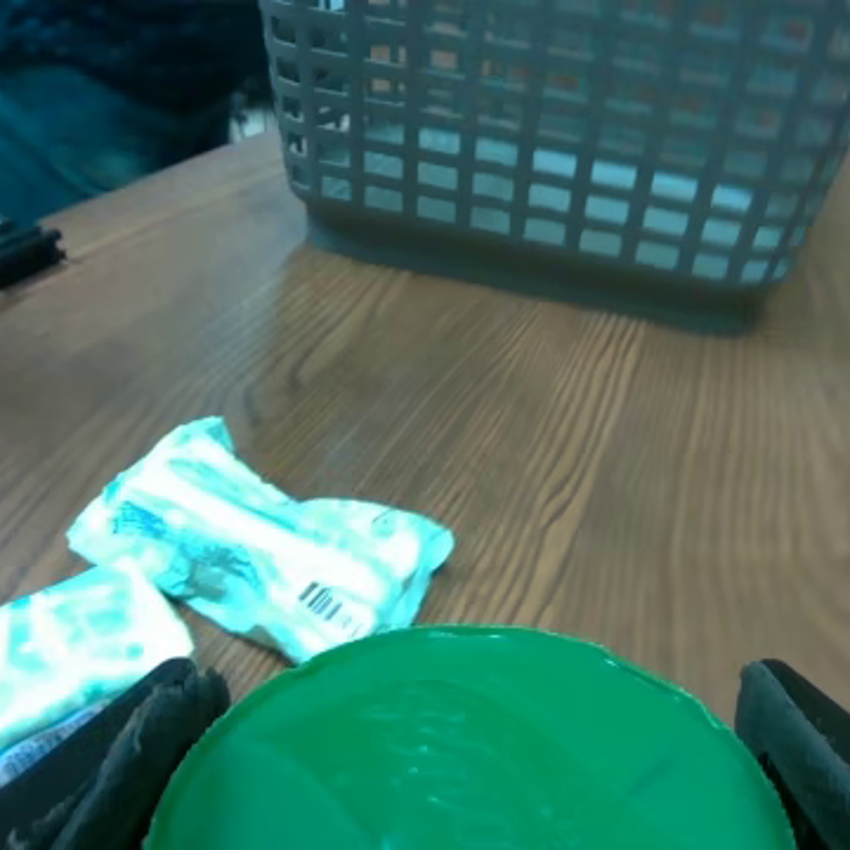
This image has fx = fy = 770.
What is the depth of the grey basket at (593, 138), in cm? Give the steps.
Real span ≈ 34.6 cm
Edges: (286, 159), (841, 159)
Apparent span = 841 - 286 = 555 px
Distance from the camera = focal length · real span / apparent span = 770 · 34.6 / 555 = 48.0 cm
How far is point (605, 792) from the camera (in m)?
0.08
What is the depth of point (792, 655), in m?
0.30
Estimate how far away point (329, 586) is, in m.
0.26
